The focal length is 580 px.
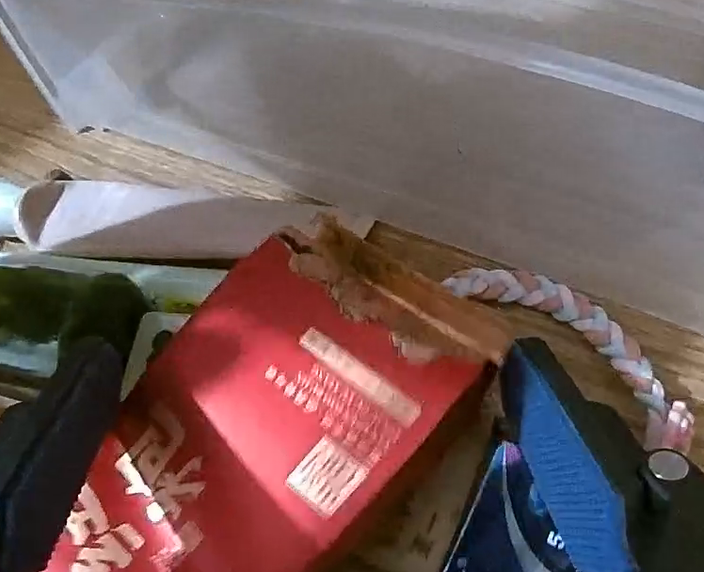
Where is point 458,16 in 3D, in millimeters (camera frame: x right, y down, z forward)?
(44, -105, 211)

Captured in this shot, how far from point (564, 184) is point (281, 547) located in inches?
3.42

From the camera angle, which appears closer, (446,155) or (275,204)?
(446,155)

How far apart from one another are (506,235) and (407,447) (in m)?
0.066

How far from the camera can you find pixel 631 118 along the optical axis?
8.7 centimetres

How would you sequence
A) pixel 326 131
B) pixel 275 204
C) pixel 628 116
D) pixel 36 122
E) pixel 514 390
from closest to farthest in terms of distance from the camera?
pixel 628 116 → pixel 514 390 → pixel 326 131 → pixel 275 204 → pixel 36 122

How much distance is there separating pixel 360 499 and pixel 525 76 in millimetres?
76

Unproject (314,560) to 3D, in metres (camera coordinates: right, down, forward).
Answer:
(-0.005, 0.046, 0.090)

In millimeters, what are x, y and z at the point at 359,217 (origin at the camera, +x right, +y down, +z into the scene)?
(2, -20, 168)

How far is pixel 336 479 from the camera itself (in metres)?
0.095

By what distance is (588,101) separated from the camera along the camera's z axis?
8.8 centimetres

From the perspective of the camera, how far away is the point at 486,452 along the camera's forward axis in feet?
0.393

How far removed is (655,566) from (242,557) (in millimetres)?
65

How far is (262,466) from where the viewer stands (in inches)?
3.88

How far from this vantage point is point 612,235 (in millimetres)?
119

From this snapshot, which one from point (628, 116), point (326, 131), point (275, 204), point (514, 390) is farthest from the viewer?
point (275, 204)

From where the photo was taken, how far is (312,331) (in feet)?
0.361

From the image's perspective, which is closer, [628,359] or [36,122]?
[628,359]

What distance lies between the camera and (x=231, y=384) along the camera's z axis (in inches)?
4.24

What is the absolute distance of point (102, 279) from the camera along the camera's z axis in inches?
5.55

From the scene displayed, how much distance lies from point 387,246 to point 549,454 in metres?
0.084

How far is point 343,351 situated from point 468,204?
2.08 inches

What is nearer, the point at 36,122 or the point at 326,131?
the point at 326,131
